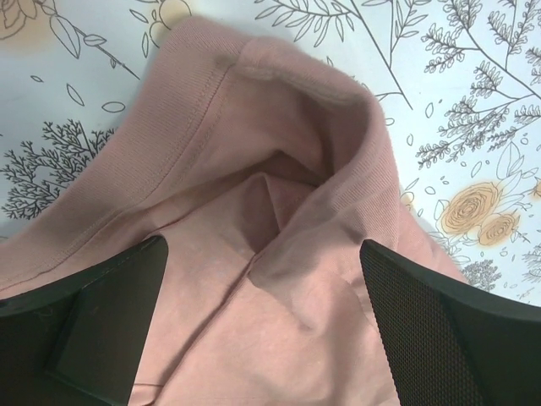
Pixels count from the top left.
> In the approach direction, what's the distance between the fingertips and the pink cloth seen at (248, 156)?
1.7 cm along the approach axis.
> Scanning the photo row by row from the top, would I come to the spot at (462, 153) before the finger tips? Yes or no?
Yes.
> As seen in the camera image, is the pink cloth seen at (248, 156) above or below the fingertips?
The pink cloth seen at (248, 156) appears above the fingertips in the camera image.
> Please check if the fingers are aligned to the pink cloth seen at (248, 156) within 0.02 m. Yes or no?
No
